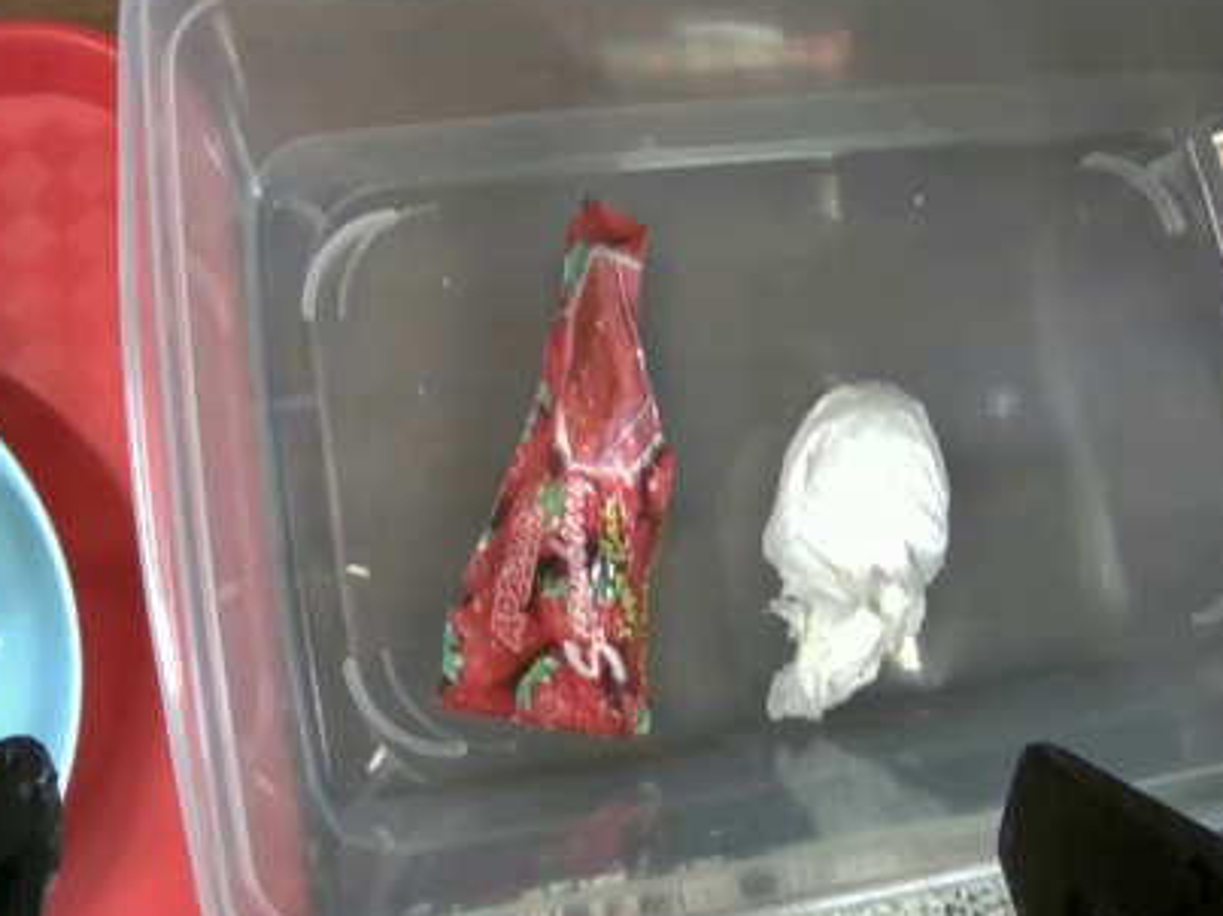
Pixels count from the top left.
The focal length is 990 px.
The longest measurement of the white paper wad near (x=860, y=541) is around 78 mm.
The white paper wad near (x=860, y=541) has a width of 44 mm.
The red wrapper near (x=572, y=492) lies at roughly 253 mm from the camera.
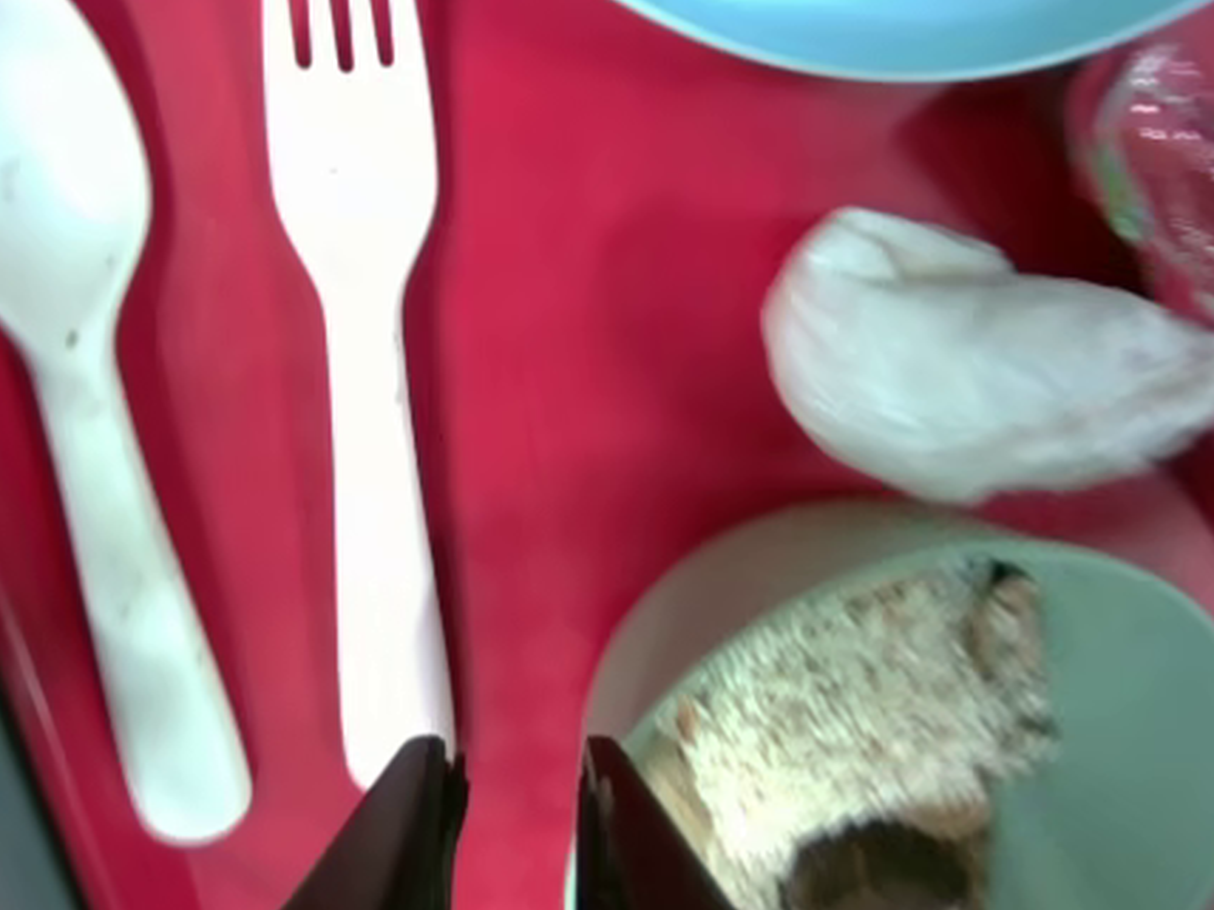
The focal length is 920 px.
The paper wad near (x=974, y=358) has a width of 36 mm.
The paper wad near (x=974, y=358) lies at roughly 132 mm from the camera.
